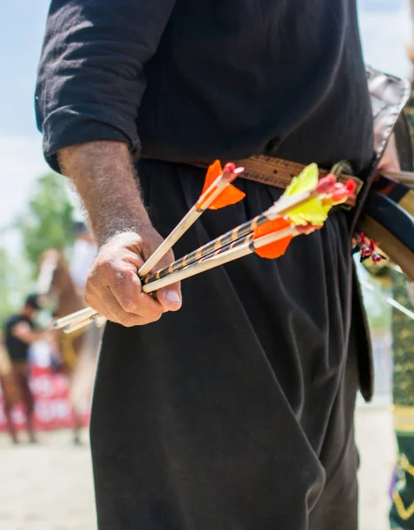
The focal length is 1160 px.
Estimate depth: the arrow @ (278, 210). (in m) 1.606 metres
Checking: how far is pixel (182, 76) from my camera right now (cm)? 215.8 centimetres
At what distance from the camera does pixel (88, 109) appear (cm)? 197.8 centimetres
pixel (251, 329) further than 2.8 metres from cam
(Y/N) N
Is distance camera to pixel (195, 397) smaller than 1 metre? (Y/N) N
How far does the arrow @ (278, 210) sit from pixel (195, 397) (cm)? 60.8 centimetres
